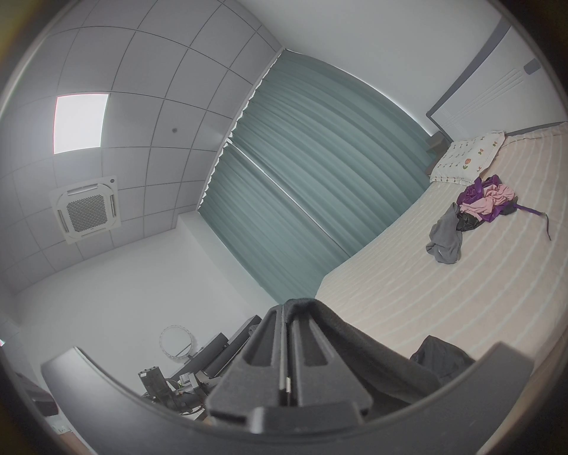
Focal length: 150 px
pixel (x=301, y=143) camera range:
1.77 m
pixel (x=266, y=104) distance from viewpoint:
1.80 m
camera depth of pixel (x=281, y=218):
2.18 m
pixel (x=226, y=222) depth (from camera):
2.74 m
point-to-point distance pixel (x=188, y=337)–pixel (x=295, y=199):
2.56 m
measured depth of pixel (x=295, y=199):
2.01 m
camera depth of pixel (x=250, y=180):
2.25 m
